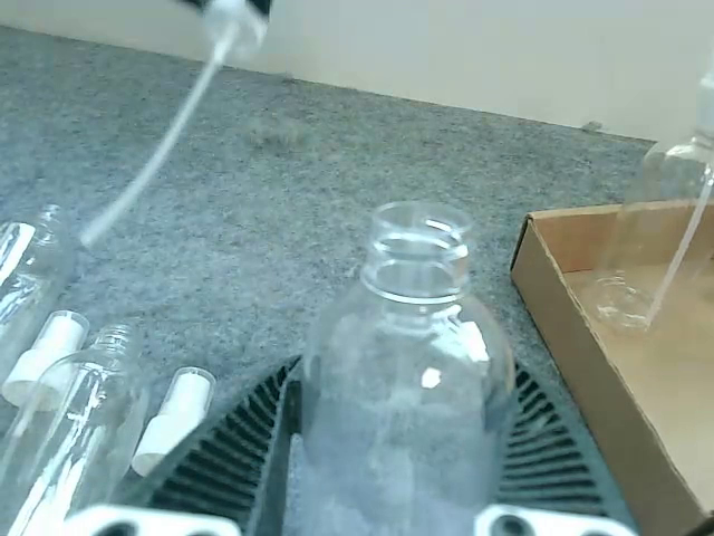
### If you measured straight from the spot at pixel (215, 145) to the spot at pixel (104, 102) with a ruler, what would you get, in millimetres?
121

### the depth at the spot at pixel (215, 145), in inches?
14.6

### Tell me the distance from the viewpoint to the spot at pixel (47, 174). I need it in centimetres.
33.8

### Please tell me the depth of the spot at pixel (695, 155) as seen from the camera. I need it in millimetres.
195

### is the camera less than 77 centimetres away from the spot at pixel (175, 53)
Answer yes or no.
yes

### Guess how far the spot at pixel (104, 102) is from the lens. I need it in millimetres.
414

